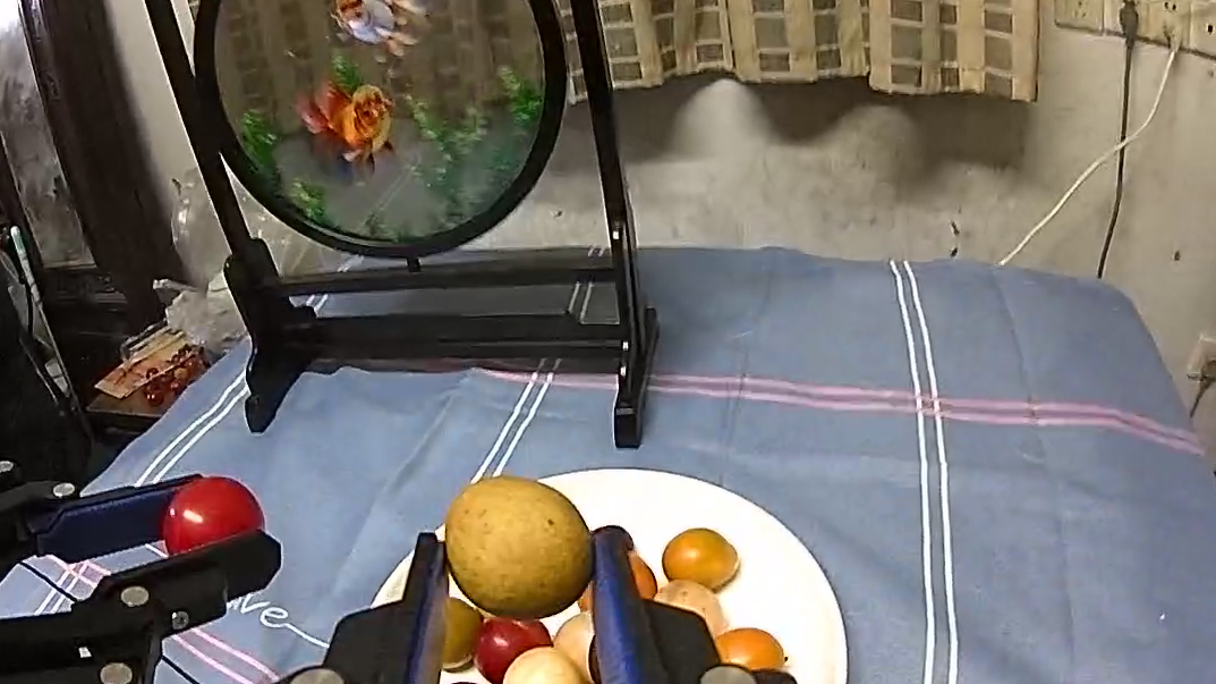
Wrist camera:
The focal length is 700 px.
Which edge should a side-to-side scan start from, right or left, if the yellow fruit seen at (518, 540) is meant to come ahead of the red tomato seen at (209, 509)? Right.
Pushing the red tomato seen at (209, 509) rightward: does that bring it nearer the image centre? Yes.
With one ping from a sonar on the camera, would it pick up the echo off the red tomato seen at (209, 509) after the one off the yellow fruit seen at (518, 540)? Yes.
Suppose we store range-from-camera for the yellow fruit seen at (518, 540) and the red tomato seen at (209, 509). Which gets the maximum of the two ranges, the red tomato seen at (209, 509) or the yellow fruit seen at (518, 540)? The red tomato.
